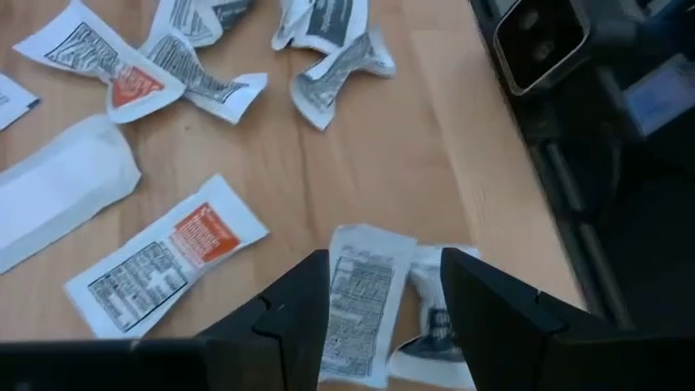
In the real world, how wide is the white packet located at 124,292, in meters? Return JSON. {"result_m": 0.027}
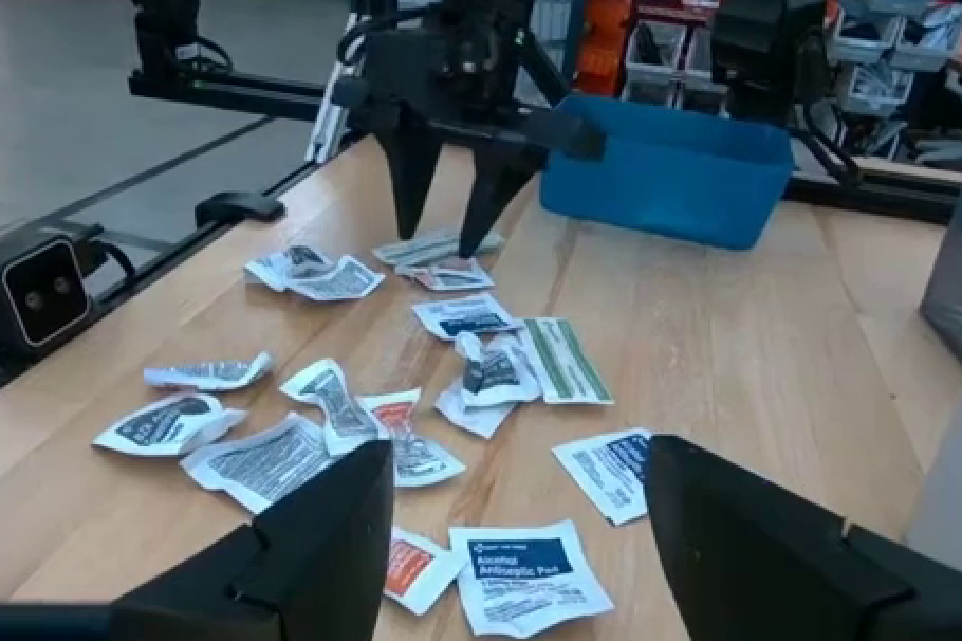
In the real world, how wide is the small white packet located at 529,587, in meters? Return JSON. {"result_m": 0.049}
